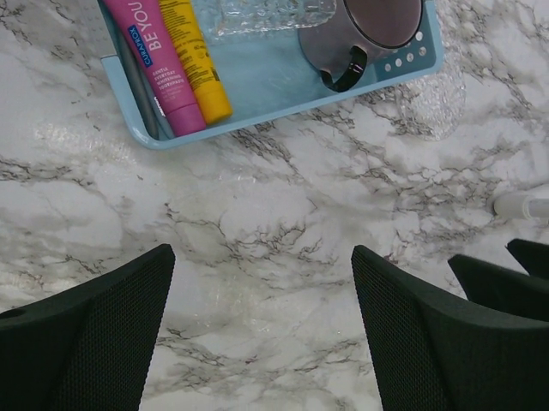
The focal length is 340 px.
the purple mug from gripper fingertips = 23 cm.
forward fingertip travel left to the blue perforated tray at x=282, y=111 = 15 cm.
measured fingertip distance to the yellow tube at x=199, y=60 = 21 cm.
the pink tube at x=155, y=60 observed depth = 27 cm.
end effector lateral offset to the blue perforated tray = 1 cm to the right.
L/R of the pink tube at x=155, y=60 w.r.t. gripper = Left.
